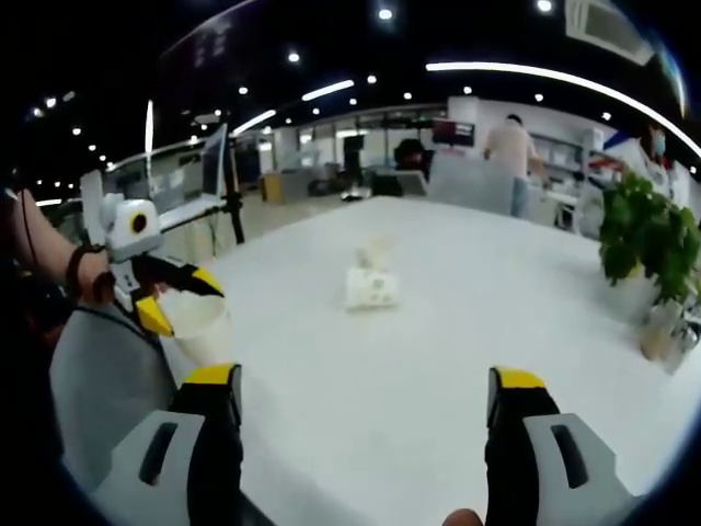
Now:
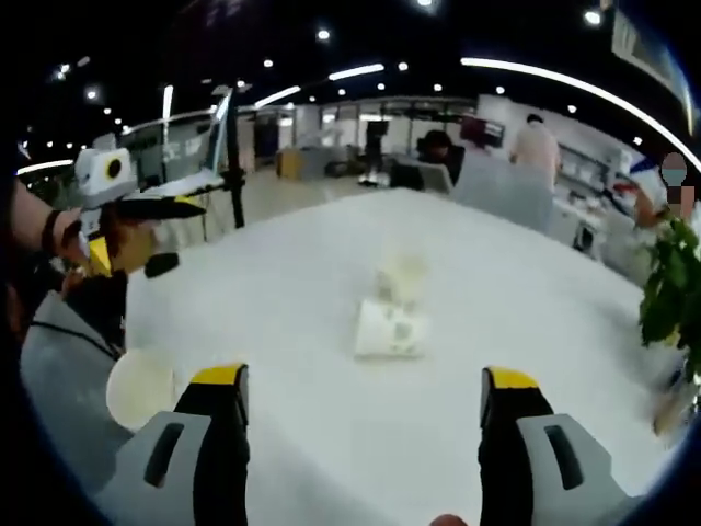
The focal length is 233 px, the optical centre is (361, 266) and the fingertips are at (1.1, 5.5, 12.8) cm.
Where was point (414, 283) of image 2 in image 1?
[385, 254]
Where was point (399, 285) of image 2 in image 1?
[372, 255]
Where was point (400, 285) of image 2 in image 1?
[373, 255]
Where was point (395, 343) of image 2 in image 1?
[374, 292]
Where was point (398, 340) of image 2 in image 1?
[375, 290]
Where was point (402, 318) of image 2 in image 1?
[377, 276]
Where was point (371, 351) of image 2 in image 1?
[356, 303]
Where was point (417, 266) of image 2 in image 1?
[388, 243]
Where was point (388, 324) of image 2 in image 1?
[367, 282]
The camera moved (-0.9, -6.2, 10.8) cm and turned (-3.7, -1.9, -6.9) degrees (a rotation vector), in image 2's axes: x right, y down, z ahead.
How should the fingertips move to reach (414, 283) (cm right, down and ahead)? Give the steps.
Same point in image 1: (385, 254)
Lens distortion: small
With the camera's turn undone = (385, 254) rotated by (3.7, 1.9, 6.9) degrees = (395, 242)
Shift in y = 242 - 283 = -41 px
Pixels from centre = 242 - 266 = -24 px
Depth = (focal length * move down - pixels from centre * move ahead) / shift = (233 * (-6.2) - (-24) * 10.8) / (-41) = (-1444.6 - (-259.2)) / (-41) = -1185.4 / (-41) = 28.9 cm
Right of the camera = (x - centre x) * depth / focal length = (414 - 361) * 28.9 / 233 = 6.6 cm
Down from the camera = (y - centre y) * depth / focal length = (283 - 266) * 28.9 / 233 = 2.1 cm
Offset = (right, down, depth) - fingertips = (6.6, 2.1, 28.9) - (1.1, 5.5, 12.8) = (5.5, -3.4, 16.1) cm
Between the fingers? no
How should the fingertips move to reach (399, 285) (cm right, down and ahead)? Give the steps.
Same point in image 1: (372, 255)
Lens distortion: small
With the camera's turn undone = (372, 255) rotated by (3.7, 1.9, 6.9) degrees = (382, 242)
Shift in y = 242 - 285 = -43 px
Pixels from centre = 242 - 266 = -24 px
Depth = (focal length * move down - pixels from centre * move ahead) / shift = (233 * (-6.2) - (-24) * 10.8) / (-43) = (-1444.6 - (-259.2)) / (-43) = -1185.4 / (-43) = 27.6 cm
Right of the camera = (x - centre x) * depth / focal length = (399 - 361) * 27.6 / 233 = 4.5 cm
Down from the camera = (y - centre y) * depth / focal length = (285 - 266) * 27.6 / 233 = 2.3 cm
Offset = (right, down, depth) - fingertips = (4.5, 2.3, 27.6) - (1.1, 5.5, 12.8) = (3.4, -3.2, 14.8) cm
Between the fingers? no
